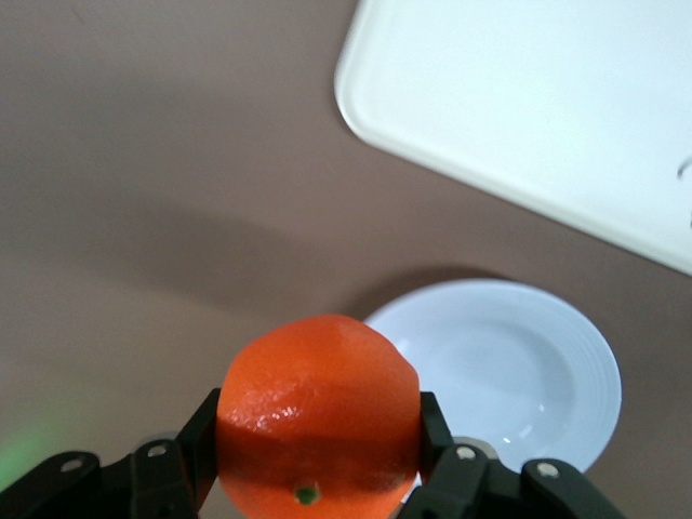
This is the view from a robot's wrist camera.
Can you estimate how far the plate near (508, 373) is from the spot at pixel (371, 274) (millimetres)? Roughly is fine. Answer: About 137 mm
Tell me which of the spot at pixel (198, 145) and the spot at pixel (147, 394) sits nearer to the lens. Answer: The spot at pixel (198, 145)
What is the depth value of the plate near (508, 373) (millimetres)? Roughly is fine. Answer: About 333 mm
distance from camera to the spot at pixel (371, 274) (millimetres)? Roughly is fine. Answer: About 318 mm
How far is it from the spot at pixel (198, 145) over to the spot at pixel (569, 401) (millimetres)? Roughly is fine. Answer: About 338 mm
